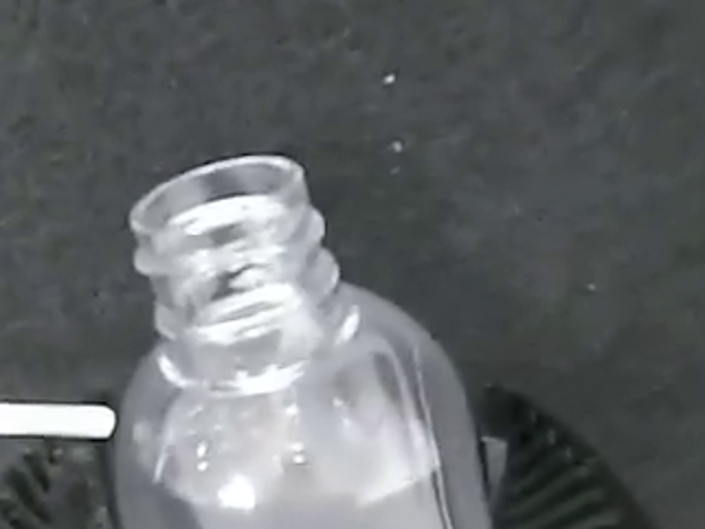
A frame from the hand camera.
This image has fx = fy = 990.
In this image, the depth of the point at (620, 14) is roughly 117 mm.
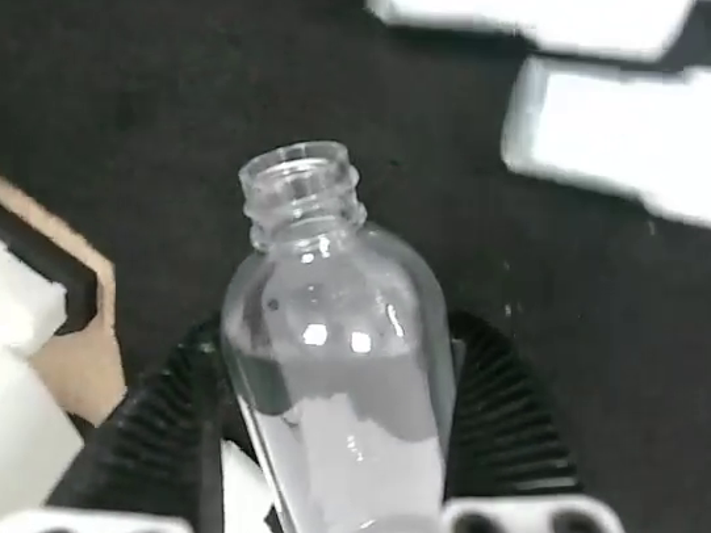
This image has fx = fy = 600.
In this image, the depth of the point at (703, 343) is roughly 136 mm.
